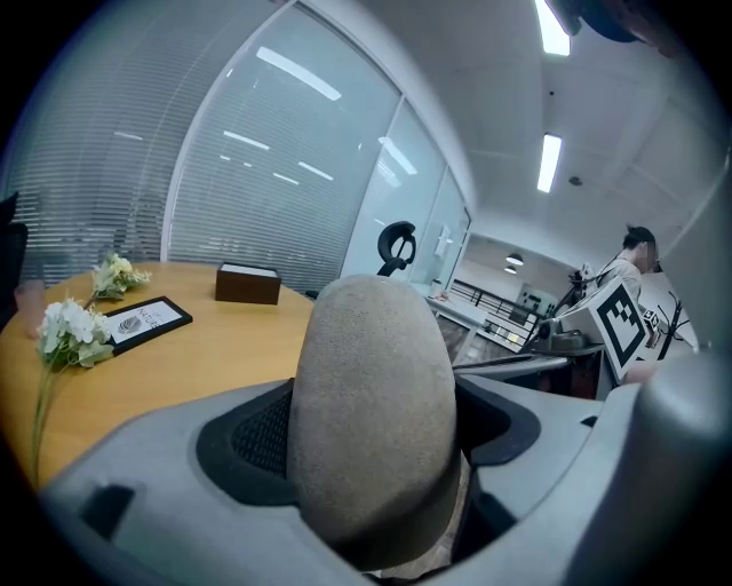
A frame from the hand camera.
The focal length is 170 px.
- depth at the spot at pixel column 296, row 353: 0.367 m.
- the spot at pixel column 357, row 179 camera distance: 1.075 m.
- the spot at pixel column 483, row 279 vs the spot at pixel column 517, row 254 nearer camera: The spot at pixel column 517, row 254.
